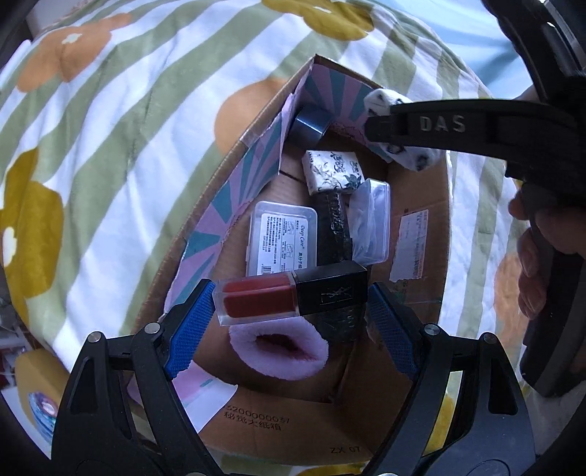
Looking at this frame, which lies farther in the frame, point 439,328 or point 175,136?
point 175,136

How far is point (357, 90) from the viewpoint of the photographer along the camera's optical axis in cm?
19.9

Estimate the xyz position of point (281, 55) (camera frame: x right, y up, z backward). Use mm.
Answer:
(-19, 260, -277)

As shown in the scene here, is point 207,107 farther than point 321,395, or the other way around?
point 207,107

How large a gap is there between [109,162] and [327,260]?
10.30 inches

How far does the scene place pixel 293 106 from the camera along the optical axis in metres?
0.195

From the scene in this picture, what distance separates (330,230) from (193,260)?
0.128 m

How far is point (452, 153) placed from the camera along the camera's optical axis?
0.321m

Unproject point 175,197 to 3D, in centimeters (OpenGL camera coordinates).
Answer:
(-11.6, 2.6, -20.1)

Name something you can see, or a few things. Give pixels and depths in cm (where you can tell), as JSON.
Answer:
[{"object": "patterned white block", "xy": [332, 172], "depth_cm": 22.6}, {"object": "striped flower blanket", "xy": [110, 128], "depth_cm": 19.2}, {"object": "dark cube", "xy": [311, 125], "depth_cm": 22.3}, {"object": "sock", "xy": [410, 157], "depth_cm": 12.9}, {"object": "open cardboard box", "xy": [421, 264], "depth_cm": 16.1}, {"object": "clear labelled case", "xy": [282, 238]}]

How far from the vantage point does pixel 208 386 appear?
0.127 metres

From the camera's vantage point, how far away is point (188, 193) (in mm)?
206

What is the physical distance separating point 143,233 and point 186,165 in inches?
3.22

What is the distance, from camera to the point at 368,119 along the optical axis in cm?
14.6

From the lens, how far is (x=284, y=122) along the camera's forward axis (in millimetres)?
166

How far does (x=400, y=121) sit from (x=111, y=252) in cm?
24.9

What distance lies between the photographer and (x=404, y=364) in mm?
66

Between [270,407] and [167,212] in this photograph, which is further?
[167,212]
